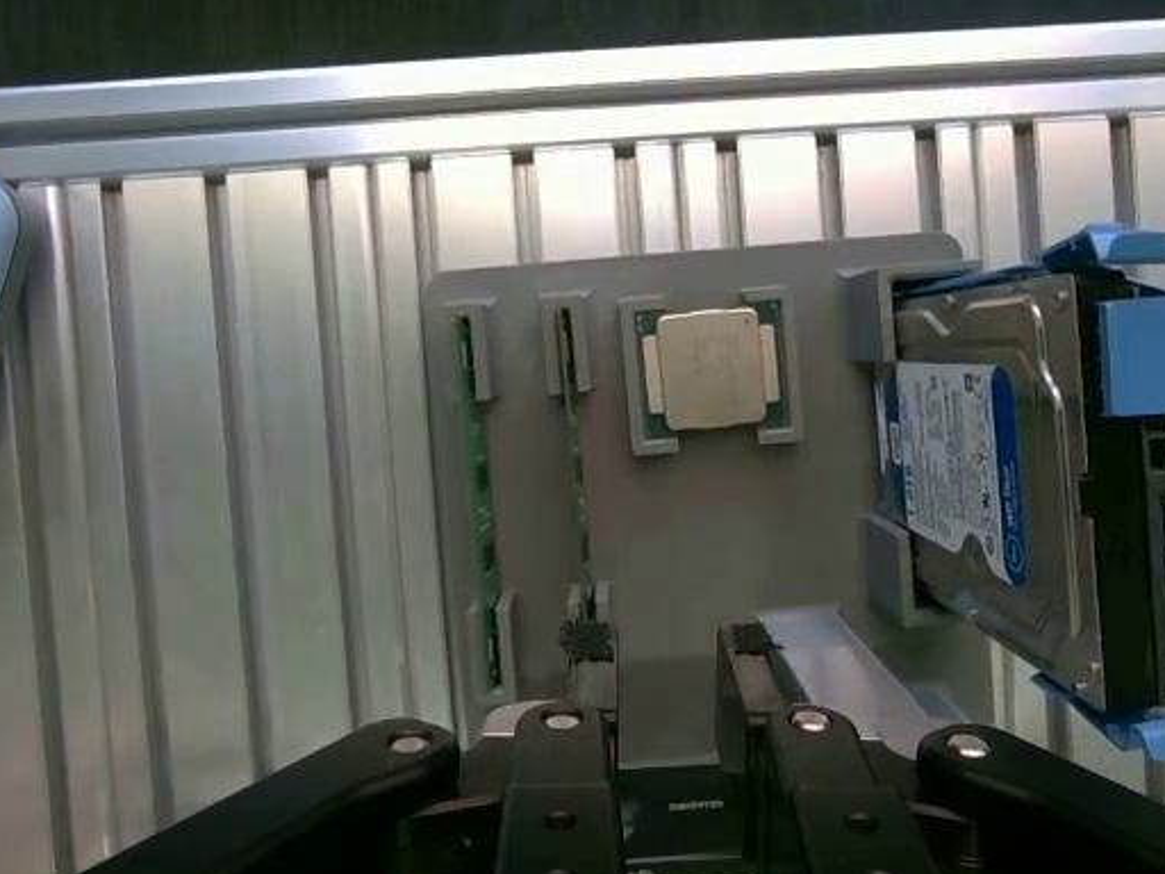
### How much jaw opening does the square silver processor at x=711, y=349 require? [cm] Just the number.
4.0

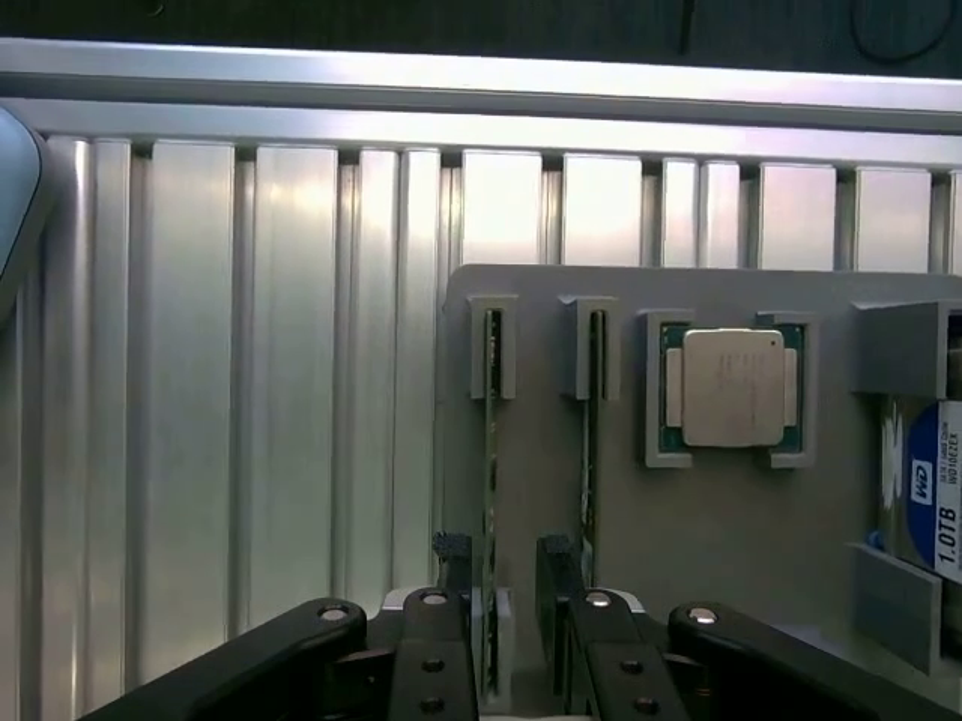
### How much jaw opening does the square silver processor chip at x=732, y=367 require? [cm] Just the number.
3.9

